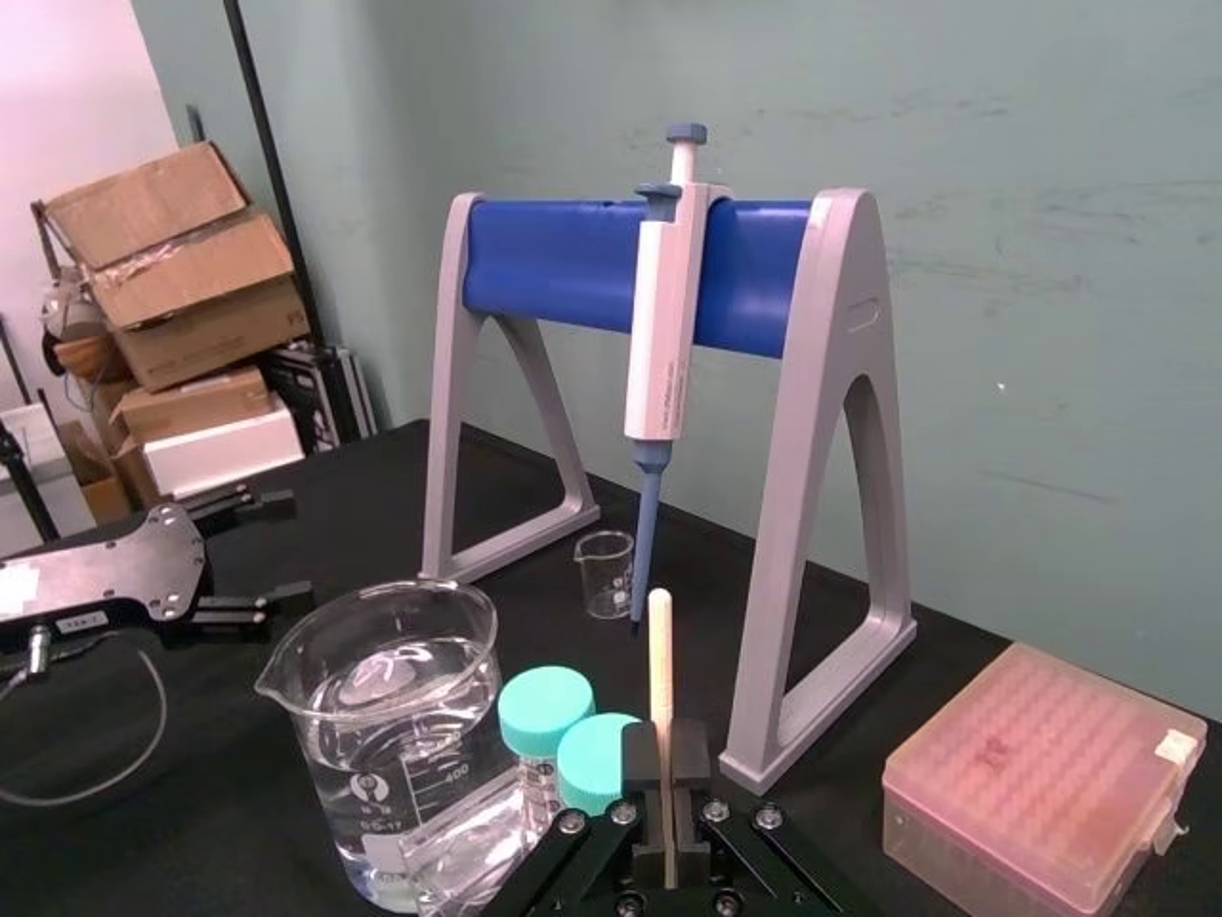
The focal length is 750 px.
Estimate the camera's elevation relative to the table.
298 millimeters
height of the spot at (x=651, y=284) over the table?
236 millimeters
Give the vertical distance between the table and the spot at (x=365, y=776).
84 millimeters
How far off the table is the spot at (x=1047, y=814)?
51 millimeters
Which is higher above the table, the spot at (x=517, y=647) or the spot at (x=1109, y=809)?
the spot at (x=1109, y=809)
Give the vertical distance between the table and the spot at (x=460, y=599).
112 millimeters
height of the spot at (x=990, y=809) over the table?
51 millimeters
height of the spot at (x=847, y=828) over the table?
0 millimeters
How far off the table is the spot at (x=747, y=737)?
27 millimeters
